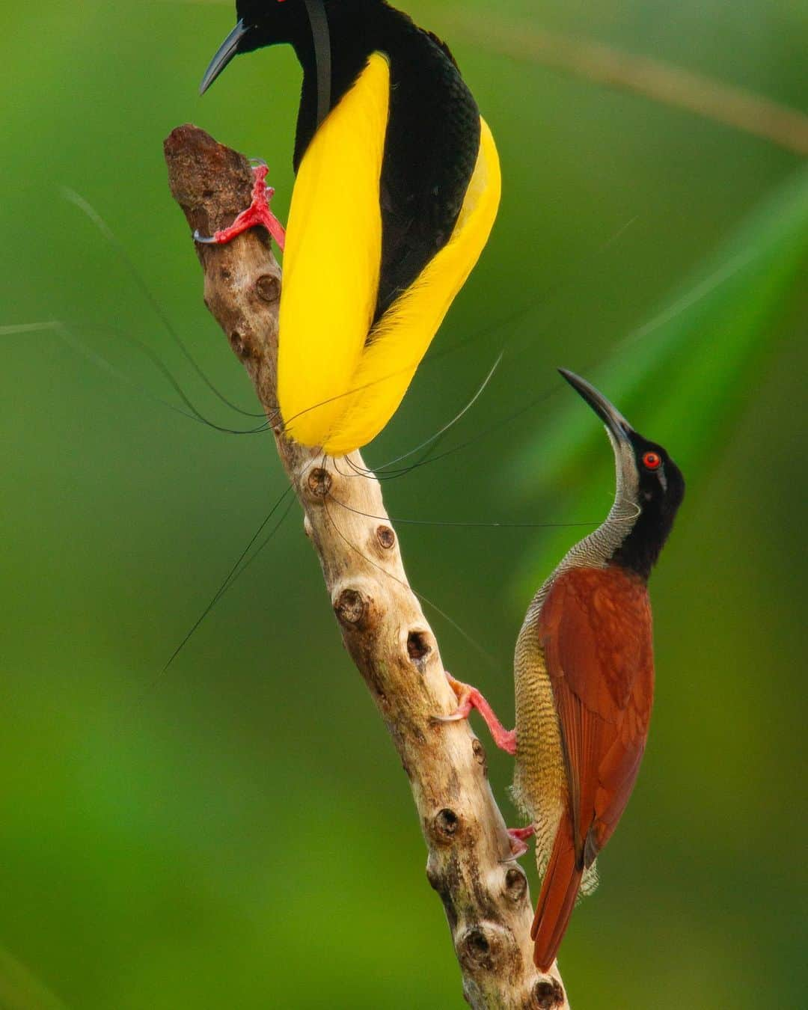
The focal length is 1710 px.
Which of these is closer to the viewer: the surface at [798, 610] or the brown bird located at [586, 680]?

The brown bird located at [586, 680]

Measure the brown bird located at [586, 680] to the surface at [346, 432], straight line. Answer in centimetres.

30 centimetres

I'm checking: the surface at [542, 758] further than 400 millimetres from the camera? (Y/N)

Y

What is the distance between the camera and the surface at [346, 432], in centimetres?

61 centimetres

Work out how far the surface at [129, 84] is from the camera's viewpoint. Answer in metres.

0.94 metres

